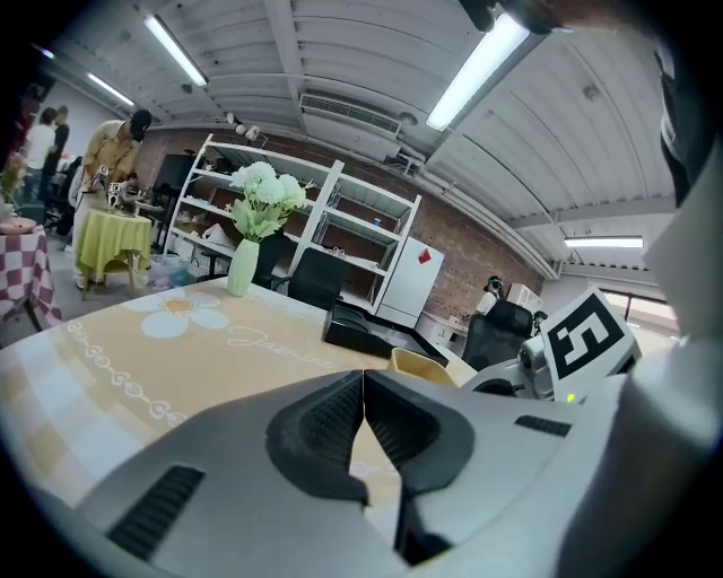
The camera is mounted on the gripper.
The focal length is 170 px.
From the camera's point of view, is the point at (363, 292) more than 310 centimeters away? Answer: no
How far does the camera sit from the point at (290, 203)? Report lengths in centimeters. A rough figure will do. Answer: approx. 32 centimeters
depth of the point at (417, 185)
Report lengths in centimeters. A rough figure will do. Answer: approx. 234 centimeters
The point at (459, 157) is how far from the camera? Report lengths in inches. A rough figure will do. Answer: approx. 69 inches
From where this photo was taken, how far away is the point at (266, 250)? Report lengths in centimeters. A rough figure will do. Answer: approx. 146 centimeters
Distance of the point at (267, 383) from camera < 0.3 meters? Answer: yes
